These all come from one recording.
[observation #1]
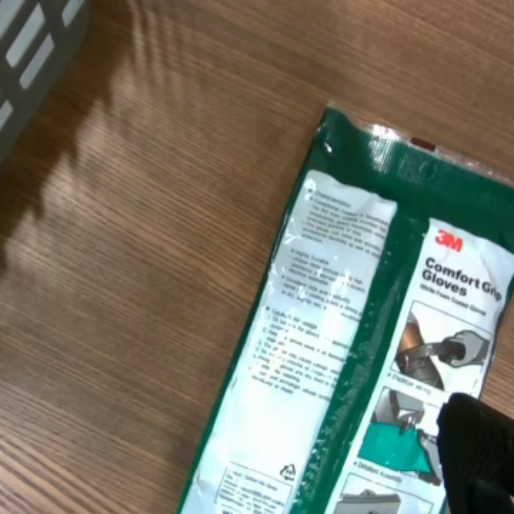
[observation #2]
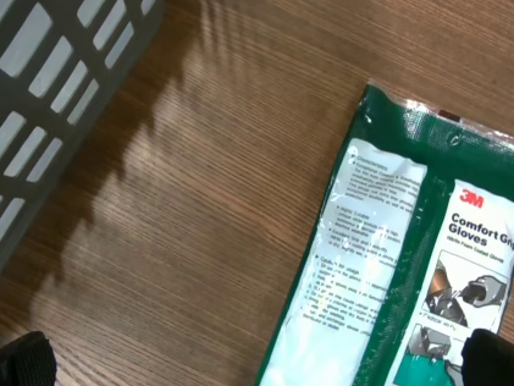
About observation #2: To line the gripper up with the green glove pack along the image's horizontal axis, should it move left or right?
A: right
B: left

A: right

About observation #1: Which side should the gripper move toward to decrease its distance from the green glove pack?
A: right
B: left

A: right

